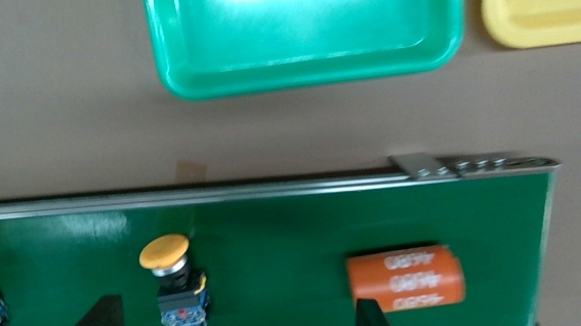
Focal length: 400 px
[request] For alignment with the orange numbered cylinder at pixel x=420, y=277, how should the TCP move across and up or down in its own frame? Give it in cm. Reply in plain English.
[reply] The sideways and vertical offset from the gripper's axis to the orange numbered cylinder at pixel x=420, y=277 is 13.0 cm right and 4.5 cm down.
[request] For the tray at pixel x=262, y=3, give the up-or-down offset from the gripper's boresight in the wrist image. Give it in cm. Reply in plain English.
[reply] The gripper's vertical error to the tray at pixel x=262, y=3, expressed in its own frame, is 17.5 cm up.
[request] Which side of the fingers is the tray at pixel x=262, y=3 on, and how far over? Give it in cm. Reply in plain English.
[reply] Relative to the jaws, the side-to-side position of the tray at pixel x=262, y=3 is 0.7 cm right.
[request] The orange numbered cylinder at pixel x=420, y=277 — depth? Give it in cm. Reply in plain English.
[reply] The camera sees the orange numbered cylinder at pixel x=420, y=277 at a depth of 30.7 cm.
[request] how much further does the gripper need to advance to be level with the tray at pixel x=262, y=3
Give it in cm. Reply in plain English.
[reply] The approach depth from the fingertips to the tray at pixel x=262, y=3 is about 19.5 cm.
